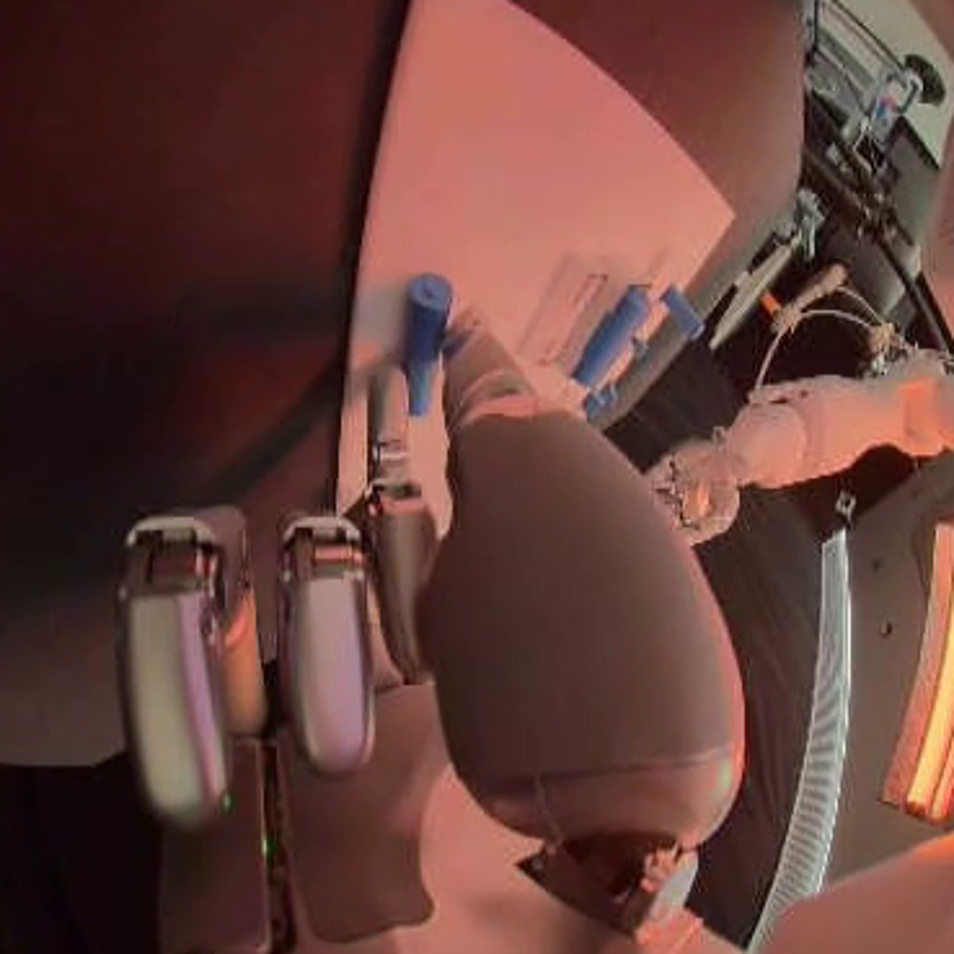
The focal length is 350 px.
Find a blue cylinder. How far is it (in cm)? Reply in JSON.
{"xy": [632, 308], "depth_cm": 17.3}
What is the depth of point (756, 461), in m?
0.346
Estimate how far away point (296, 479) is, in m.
0.145
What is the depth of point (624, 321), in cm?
18.0
